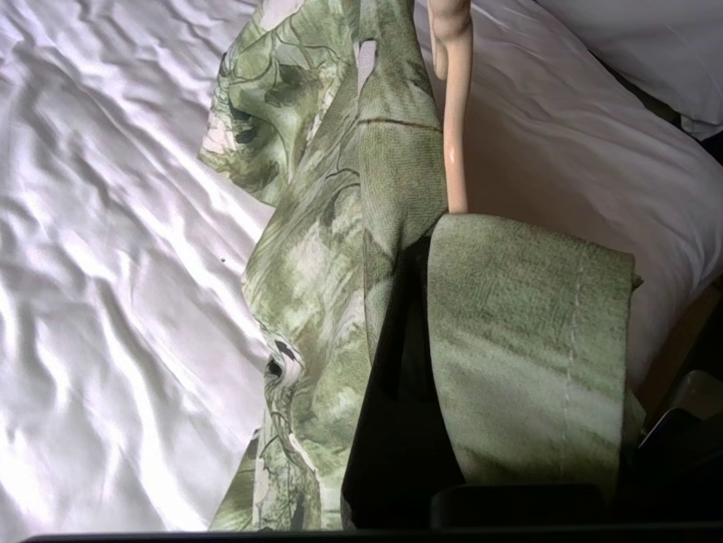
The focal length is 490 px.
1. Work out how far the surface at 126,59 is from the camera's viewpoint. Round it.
I'd estimate 21 inches.
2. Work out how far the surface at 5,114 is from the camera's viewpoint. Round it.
I'd estimate 19 inches.
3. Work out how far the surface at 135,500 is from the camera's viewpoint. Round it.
I'd estimate 14 inches.
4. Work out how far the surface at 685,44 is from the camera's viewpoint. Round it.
I'd estimate 38 inches.
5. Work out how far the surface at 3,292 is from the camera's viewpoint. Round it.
I'd estimate 16 inches.
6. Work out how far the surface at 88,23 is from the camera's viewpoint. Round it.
I'd estimate 21 inches.
